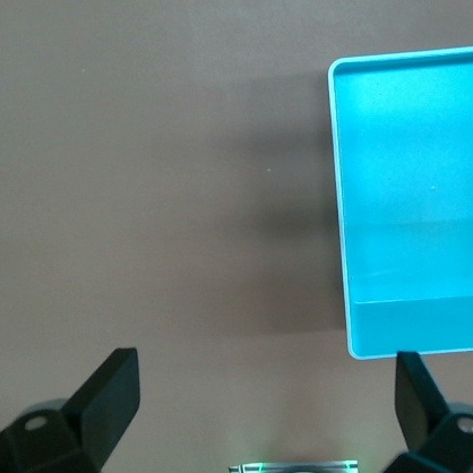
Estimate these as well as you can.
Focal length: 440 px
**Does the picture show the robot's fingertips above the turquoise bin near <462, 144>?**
No.

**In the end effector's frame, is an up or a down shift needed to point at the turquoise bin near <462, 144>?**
Up.

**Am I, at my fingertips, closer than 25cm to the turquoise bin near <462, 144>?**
No.

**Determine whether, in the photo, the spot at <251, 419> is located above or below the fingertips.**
Below.

